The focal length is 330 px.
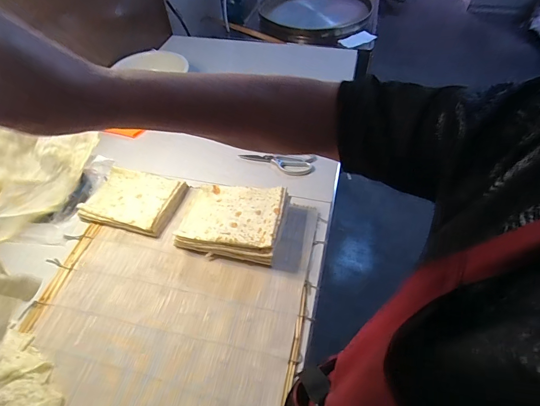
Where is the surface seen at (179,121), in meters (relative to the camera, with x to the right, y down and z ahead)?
(-0.077, -0.069, 0.282)

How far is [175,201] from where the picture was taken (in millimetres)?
817

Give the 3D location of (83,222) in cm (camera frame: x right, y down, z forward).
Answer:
(-46.3, 4.9, 82.0)

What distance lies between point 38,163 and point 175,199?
1.775 ft

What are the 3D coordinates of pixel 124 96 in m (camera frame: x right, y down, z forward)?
(-0.110, -0.080, 0.248)

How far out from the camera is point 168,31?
4.745ft

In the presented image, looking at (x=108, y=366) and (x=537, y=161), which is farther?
(x=108, y=366)

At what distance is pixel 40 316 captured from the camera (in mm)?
660

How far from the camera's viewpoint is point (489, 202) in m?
0.243

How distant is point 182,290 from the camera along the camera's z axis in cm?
68.6

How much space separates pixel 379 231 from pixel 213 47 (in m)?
1.257

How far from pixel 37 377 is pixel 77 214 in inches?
14.74

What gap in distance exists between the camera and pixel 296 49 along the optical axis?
144.4 cm

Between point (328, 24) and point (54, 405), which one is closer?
point (54, 405)

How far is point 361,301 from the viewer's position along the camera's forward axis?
1.591 meters

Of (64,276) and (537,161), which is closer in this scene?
(537,161)

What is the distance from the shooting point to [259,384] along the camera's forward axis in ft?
1.847

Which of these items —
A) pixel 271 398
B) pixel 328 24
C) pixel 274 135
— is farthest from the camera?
pixel 328 24

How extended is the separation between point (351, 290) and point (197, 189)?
3.607ft

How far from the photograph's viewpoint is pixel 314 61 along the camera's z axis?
152.8 cm

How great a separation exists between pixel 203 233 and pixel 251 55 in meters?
1.071

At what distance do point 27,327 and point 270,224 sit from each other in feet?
1.691

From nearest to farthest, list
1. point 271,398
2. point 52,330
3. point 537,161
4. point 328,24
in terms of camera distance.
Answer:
point 537,161 < point 271,398 < point 52,330 < point 328,24
